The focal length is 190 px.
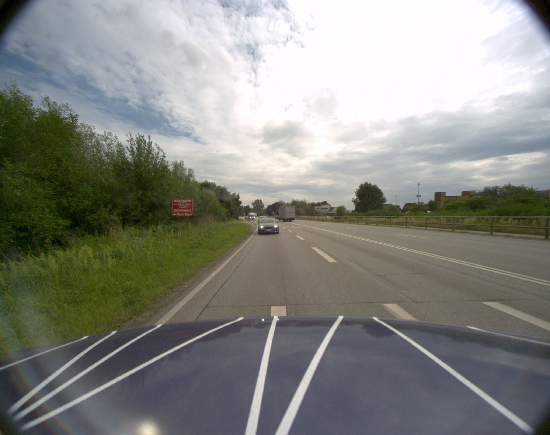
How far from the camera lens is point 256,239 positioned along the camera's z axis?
14.5 m

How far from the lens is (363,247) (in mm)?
9296

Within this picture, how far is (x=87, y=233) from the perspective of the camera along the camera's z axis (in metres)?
11.0

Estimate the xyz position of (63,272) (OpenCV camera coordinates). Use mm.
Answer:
(-4701, 1172, 4270)

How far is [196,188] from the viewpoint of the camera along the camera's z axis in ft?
67.6

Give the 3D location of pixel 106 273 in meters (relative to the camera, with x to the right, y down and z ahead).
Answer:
(-4.14, 1.32, 4.73)

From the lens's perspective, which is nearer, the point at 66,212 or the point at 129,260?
the point at 129,260

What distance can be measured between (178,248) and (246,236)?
836 centimetres

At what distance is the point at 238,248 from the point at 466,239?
13.2 m

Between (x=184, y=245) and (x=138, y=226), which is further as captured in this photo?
(x=138, y=226)

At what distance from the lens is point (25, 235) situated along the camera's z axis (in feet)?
25.3

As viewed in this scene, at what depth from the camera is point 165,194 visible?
14.0m

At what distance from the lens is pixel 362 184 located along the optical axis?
2698 inches

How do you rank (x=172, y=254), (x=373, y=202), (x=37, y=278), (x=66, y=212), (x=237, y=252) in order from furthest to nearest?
(x=373, y=202), (x=66, y=212), (x=237, y=252), (x=172, y=254), (x=37, y=278)

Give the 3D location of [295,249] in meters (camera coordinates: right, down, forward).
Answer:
(0.96, 1.45, 9.55)

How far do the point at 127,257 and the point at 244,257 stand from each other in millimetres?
4073

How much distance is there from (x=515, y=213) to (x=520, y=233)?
316 inches

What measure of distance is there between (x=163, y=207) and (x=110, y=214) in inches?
120

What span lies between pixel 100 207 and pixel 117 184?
196cm

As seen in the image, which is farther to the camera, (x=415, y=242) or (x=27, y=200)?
(x=415, y=242)

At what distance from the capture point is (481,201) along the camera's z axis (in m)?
35.6

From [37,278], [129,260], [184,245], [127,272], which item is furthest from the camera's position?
[184,245]

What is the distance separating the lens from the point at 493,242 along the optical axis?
9.71m
